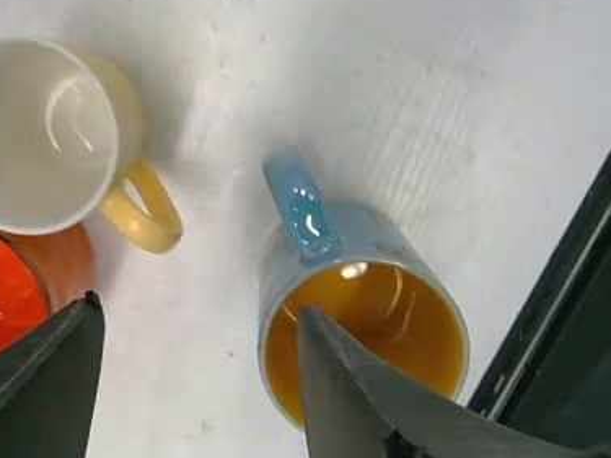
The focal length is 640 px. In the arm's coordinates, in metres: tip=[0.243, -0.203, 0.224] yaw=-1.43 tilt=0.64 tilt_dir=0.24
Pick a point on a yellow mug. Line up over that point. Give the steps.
Yellow mug: pixel (36, 131)
Where the gripper would land: (242, 180)
Offset right in the picture ~ -0.109 m
Offset up in the picture ~ 0.028 m
Picture right, in the arm's axes = (cos(yaw), sin(yaw)) = (cos(-1.43), sin(-1.43)) = (0.140, -0.990)
Picture up, in the arm's axes = (-sin(yaw), cos(yaw)) = (0.990, 0.140)
Move = offset right * picture right + offset up * picture up = -0.109 * (0.140, -0.990) + 0.028 * (0.990, 0.140) = (0.012, 0.112) m
New position = tip + move = (0.243, -0.203) + (0.012, 0.112) = (0.255, -0.091) m
Distance to move = sqrt(0.012**2 + 0.112**2) = 0.113 m
Lined up to begin with (within 0.02 m)? 0.113 >= 0.02, so no
